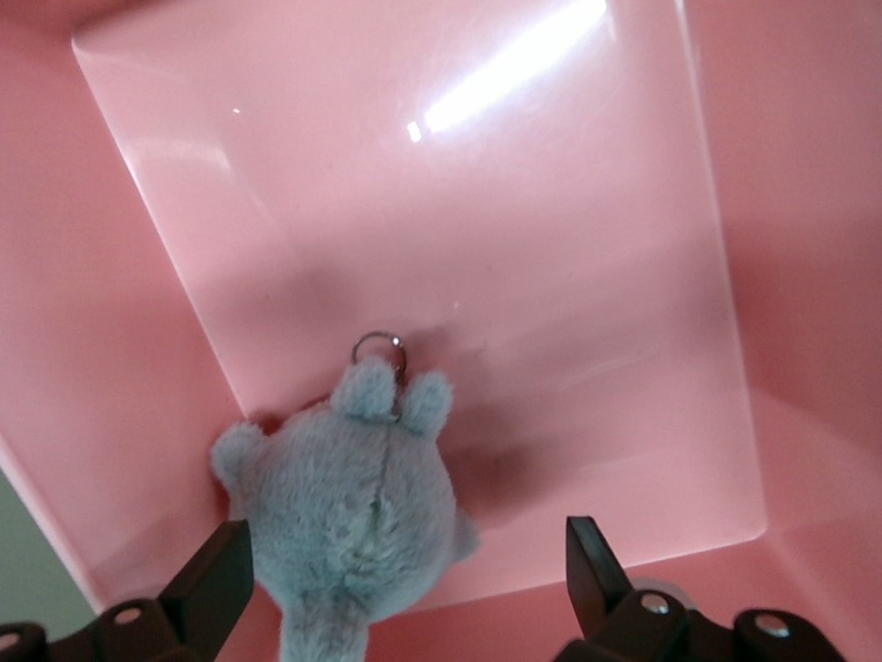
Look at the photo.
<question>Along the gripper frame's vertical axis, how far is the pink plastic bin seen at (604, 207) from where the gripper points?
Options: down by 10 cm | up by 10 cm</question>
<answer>up by 10 cm</answer>
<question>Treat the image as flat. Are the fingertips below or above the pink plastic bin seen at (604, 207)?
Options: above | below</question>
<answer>below</answer>
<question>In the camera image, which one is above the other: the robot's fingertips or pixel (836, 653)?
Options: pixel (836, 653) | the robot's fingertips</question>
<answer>the robot's fingertips</answer>
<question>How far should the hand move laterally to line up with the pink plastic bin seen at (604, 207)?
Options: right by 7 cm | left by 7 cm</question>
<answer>right by 7 cm</answer>
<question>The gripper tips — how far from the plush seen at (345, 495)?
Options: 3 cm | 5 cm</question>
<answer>3 cm</answer>
